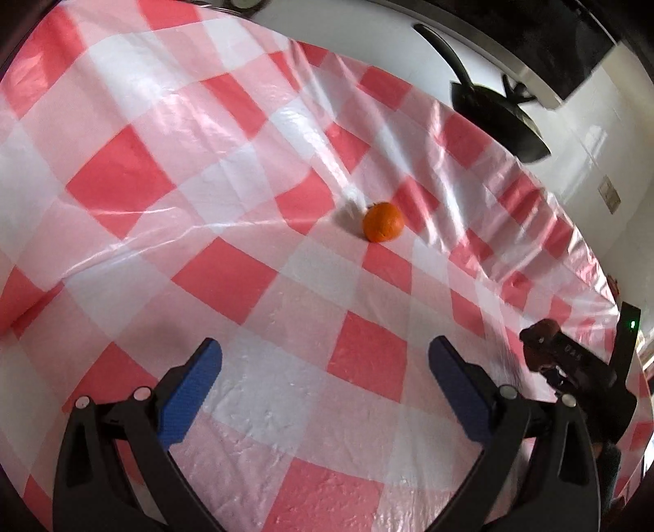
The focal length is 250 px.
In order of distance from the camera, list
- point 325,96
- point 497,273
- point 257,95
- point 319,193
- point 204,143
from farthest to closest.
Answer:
1. point 497,273
2. point 325,96
3. point 319,193
4. point 257,95
5. point 204,143

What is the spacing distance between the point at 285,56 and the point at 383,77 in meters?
0.116

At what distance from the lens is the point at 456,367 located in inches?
3.15

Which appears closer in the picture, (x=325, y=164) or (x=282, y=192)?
(x=282, y=192)

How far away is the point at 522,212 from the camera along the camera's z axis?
0.248m

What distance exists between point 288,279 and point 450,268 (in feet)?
0.750

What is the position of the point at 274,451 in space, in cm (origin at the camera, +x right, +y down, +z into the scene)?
(-2.5, 9.0, 9.9)

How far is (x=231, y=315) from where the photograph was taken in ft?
0.473

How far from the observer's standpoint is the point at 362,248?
0.252 meters

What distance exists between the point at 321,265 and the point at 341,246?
3.9cm

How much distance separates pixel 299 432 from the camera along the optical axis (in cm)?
11.1

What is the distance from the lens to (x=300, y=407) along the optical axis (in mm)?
122

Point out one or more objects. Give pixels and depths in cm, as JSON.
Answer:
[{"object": "tablecloth", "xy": [229, 282], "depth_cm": 15.9}]

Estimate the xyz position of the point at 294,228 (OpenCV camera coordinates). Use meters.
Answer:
(-0.029, -0.038, 0.227)

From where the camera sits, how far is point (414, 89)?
221mm

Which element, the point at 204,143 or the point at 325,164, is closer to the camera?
the point at 204,143

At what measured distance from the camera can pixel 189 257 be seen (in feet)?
0.518

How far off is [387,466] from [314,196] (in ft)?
0.726
